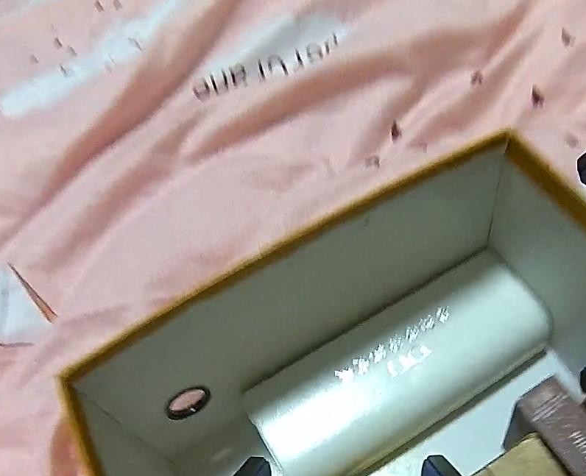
(1) please estimate depth for the pink bedspread located at column 198, row 140
Solution: 38.9 centimetres
(2) So how far away from us is the orange-rimmed white box located at column 302, row 282 in this picture?
Solution: 21.8 centimetres
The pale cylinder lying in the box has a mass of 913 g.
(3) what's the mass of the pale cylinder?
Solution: 913 g
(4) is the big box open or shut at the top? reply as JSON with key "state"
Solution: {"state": "open"}
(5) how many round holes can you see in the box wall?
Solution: just one
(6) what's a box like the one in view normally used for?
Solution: It's used for storing or carrying things.
